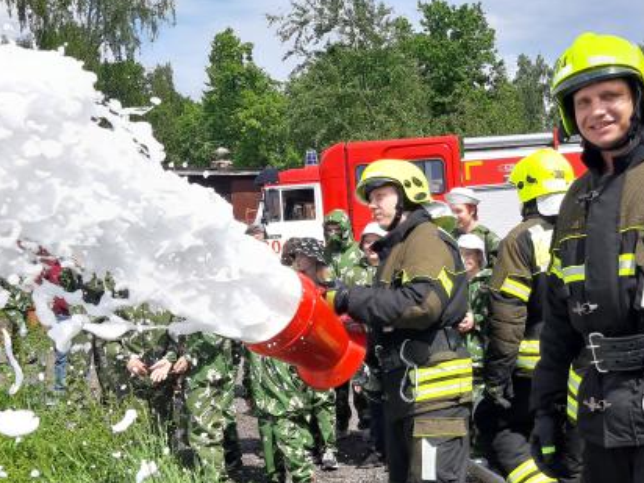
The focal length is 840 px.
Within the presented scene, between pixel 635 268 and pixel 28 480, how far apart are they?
3.96 metres

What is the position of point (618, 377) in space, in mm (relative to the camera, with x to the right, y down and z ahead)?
(914, 419, 2505)

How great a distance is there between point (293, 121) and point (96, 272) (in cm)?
2543

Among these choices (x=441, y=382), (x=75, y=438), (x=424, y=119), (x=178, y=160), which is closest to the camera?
(x=441, y=382)

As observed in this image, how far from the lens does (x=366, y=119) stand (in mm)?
27211

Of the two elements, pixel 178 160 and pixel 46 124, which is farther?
pixel 178 160

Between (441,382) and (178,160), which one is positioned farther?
(178,160)

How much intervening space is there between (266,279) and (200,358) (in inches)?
142

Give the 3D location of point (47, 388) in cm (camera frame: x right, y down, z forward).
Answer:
(-196, 107, 628)

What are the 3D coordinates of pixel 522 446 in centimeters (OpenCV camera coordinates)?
(114, 116, 464)

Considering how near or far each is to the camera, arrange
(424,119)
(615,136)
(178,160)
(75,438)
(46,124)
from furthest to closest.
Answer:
(178,160)
(424,119)
(75,438)
(615,136)
(46,124)

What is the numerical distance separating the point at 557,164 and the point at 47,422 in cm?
368

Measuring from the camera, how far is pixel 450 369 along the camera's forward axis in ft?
12.4

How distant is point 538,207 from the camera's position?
16.4ft

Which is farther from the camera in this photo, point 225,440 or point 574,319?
point 225,440

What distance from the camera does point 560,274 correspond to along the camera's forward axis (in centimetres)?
279

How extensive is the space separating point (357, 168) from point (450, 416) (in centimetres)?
1200

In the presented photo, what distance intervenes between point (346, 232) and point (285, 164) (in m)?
37.1

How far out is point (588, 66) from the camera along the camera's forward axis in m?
2.60

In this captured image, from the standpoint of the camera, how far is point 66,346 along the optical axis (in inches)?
91.8

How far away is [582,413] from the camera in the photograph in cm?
263

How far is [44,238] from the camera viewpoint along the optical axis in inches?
88.0

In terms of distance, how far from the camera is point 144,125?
248cm
